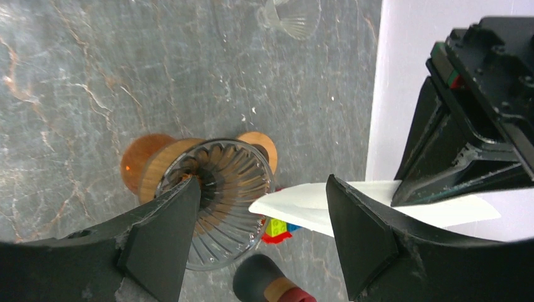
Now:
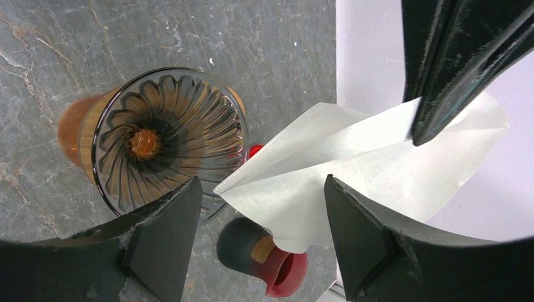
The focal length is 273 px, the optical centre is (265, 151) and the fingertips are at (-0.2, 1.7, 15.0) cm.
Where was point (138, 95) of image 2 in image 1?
[193, 158]
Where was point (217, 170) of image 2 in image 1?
[242, 217]
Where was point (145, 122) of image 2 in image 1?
[193, 170]
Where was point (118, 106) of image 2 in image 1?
[178, 166]
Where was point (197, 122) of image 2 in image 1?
[234, 176]
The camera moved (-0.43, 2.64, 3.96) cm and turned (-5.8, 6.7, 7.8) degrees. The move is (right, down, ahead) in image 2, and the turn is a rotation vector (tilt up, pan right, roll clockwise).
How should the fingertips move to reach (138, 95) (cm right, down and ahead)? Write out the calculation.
Match in image 1: (193, 158)
Lens distortion: small
With the camera's turn undone = (193, 158) rotated by (5.8, -6.7, -7.8) degrees = (157, 142)
Shift in y = 142 - 95 = 47 px
Pixels from centre = 142 - 151 = -9 px
Depth = (focal length × move down - pixels from centre × move ahead) / shift = (273 × 2.64 - (-9) × 3.96) / 47 = (720.72 - (-35.64)) / 47 = 756.36 / 47 = 16.1 cm
Right of the camera = (x - centre x) × depth / focal length = (138 - 265) × 16.1 / 273 = -7.5 cm
Down from the camera = (y - centre y) × depth / focal length = (95 - 151) × 16.1 / 273 = -3.3 cm
Offset = (right, down, depth) - fingertips = (-7.5, -3.3, 16.1) - (-0.2, 1.7, 15.0) = (-7.3, -5.0, 1.1) cm
Between the fingers? no
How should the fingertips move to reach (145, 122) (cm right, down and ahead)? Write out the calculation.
Match in image 1: (193, 170)
Lens distortion: small
With the camera's turn undone = (193, 170) rotated by (5.8, -6.7, -7.8) degrees = (160, 155)
Shift in y = 155 - 122 = 33 px
Pixels from centre = 155 - 151 = 4 px
Depth = (focal length × move down - pixels from centre × move ahead) / shift = (273 × 2.64 - 4 × 3.96) / 33 = (720.72 - 15.84) / 33 = 704.88 / 33 = 21.4 cm
Right of the camera = (x - centre x) × depth / focal length = (145 - 265) × 21.4 / 273 = -9.4 cm
Down from the camera = (y - centre y) × depth / focal length = (122 - 151) × 21.4 / 273 = -2.3 cm
Offset = (right, down, depth) - fingertips = (-9.4, -2.3, 21.4) - (-0.2, 1.7, 15.0) = (-9.2, -4.0, 6.4) cm
Between the fingers? no
